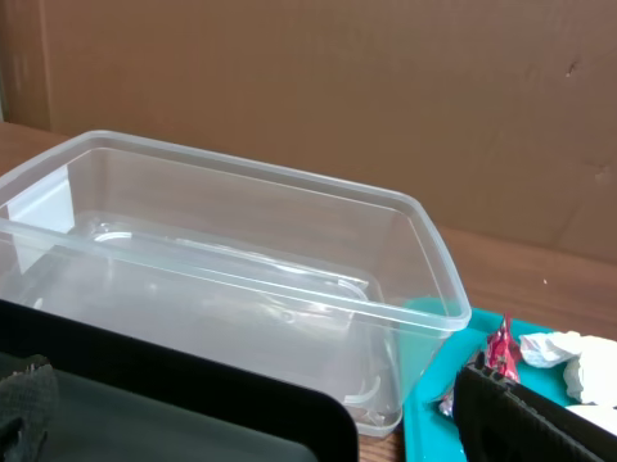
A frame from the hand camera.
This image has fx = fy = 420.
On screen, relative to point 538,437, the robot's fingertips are higher.
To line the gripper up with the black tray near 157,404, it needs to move 6.3 cm left.
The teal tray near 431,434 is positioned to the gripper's right.
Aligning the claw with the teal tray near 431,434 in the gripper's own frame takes 12.0 cm right and 17.7 cm down.
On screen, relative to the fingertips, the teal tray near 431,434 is lower.
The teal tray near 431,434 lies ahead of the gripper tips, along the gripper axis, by 12.4 cm.
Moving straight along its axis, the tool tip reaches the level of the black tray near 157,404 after 12.0 cm.
